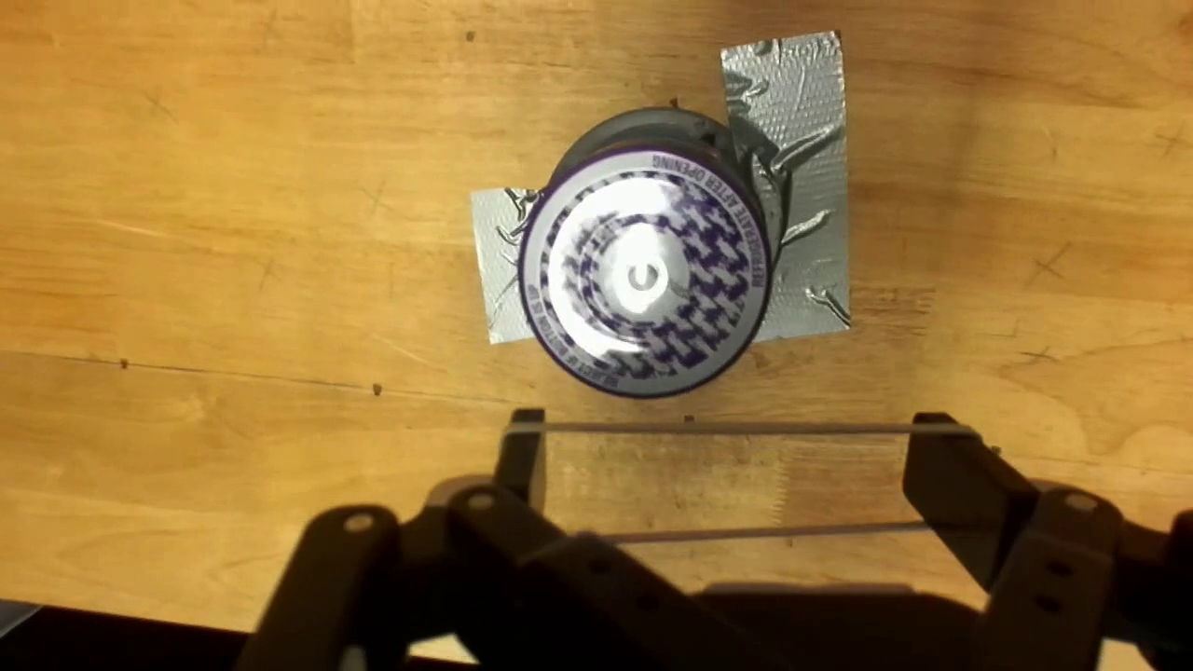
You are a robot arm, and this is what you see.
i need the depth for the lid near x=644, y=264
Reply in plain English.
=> The z-distance from the camera to the lid near x=644, y=264 is 6.6 in.
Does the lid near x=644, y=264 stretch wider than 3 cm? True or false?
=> true
